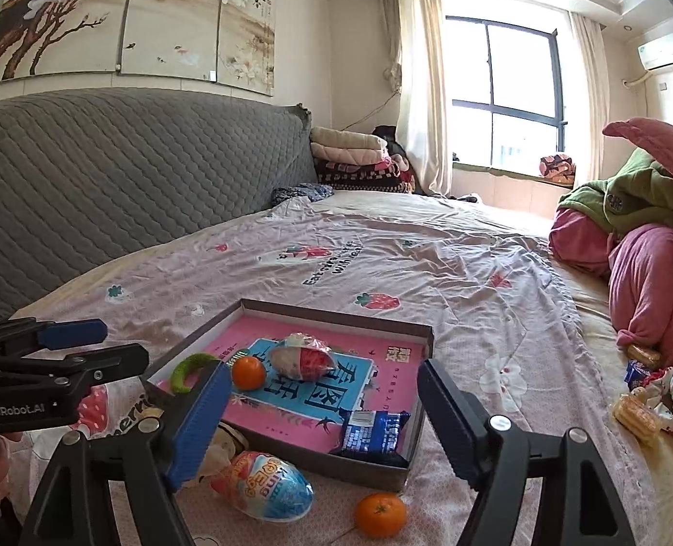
Measure the shallow box near (x=397, y=473) to the blue snack pack near (x=373, y=432), straight line. Tell me briefly.
I'd say 4.5 centimetres.
How far is it from the wrapped egg near (x=303, y=362) over to the grey quilted headboard near (x=112, y=164)? Tell me briefly.
Somewhere around 85.5 centimetres.
Guess how far the wrapped egg near (x=303, y=362) is from the lens. Tell me briefly.
About 30.4 centimetres.
What distance is pixel (x=578, y=268) from the camera at? Tell me briefly.
Roughly 65.2 centimetres.
What's the spatial distance between pixel (x=443, y=343) and the foil toy egg near (x=264, y=485)? Tell me briefly.
My estimate is 31.6 centimetres.
